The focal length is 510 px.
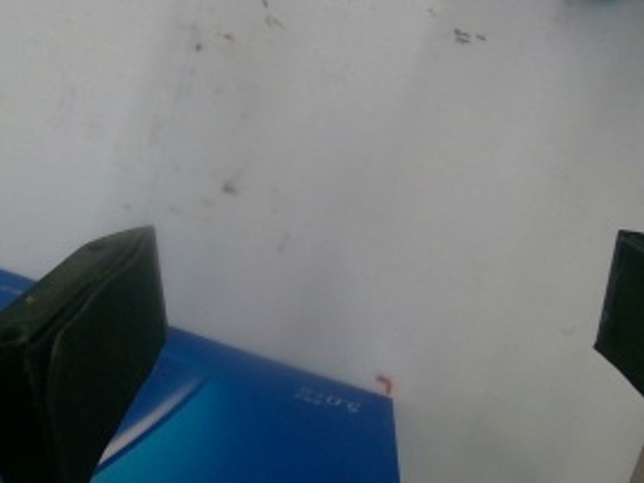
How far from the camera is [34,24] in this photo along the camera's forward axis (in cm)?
27.4

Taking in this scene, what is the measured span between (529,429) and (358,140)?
0.182 meters

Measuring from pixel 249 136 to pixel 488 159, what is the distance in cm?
12.6

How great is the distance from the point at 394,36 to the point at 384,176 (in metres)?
0.072

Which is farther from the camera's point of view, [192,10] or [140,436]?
[192,10]

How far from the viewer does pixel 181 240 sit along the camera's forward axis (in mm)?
281

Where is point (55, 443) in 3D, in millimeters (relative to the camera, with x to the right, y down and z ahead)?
(-34, 26, 66)

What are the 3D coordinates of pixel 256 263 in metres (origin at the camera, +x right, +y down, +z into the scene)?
(-0.035, 0.012, 0.279)

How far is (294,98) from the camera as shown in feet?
0.879

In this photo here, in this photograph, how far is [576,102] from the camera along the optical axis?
0.845 feet

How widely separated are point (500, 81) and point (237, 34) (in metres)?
0.138

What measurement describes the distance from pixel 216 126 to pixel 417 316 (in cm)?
14.8

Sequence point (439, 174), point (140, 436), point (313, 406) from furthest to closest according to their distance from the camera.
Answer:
point (439, 174), point (313, 406), point (140, 436)

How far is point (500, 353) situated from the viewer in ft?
0.900

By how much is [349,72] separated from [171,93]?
9.5 centimetres

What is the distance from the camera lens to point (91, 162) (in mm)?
280

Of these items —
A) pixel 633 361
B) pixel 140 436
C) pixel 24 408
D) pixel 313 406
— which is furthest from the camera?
pixel 313 406

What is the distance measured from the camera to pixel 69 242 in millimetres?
286

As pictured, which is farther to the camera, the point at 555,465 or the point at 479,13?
the point at 555,465

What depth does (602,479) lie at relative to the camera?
0.278 metres

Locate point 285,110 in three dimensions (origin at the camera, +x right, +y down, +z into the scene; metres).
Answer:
(-0.019, -0.069, 0.269)

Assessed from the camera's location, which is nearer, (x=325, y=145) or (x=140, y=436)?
(x=140, y=436)

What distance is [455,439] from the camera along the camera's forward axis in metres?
0.281
